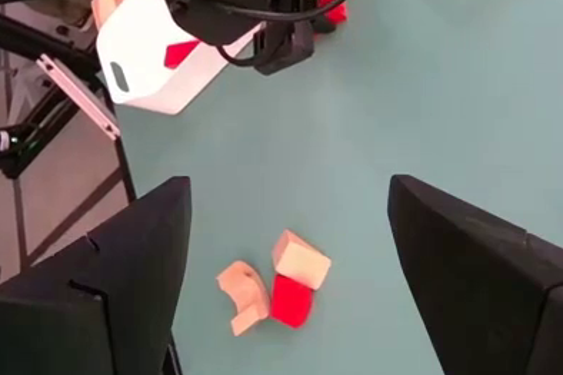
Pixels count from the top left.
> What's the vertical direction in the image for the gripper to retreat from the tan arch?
up
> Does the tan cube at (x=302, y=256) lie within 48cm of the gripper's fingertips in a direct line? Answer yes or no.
yes
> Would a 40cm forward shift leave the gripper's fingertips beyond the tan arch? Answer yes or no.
yes
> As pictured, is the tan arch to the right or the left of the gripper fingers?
left
